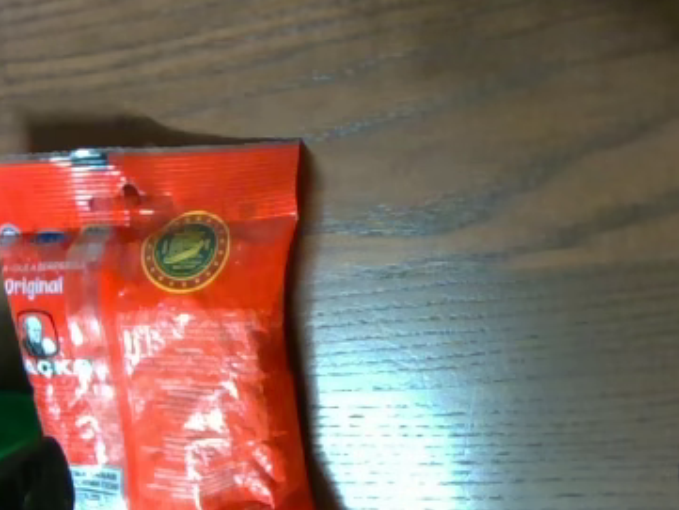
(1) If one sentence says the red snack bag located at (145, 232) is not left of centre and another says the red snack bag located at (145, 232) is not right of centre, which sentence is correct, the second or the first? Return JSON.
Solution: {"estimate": "the second"}
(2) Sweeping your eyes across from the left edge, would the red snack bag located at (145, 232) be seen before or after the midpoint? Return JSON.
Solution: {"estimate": "before"}
